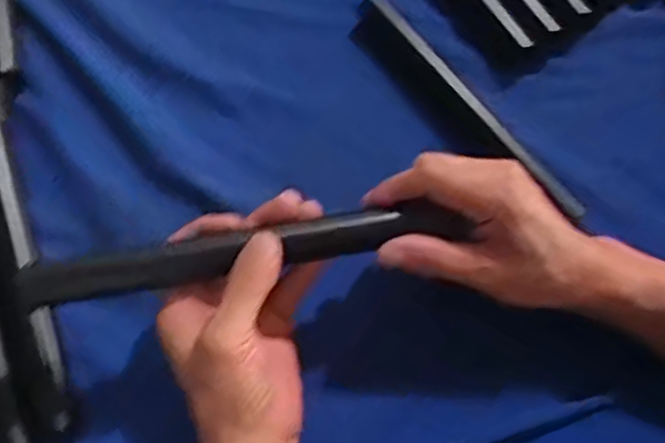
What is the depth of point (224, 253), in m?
0.38
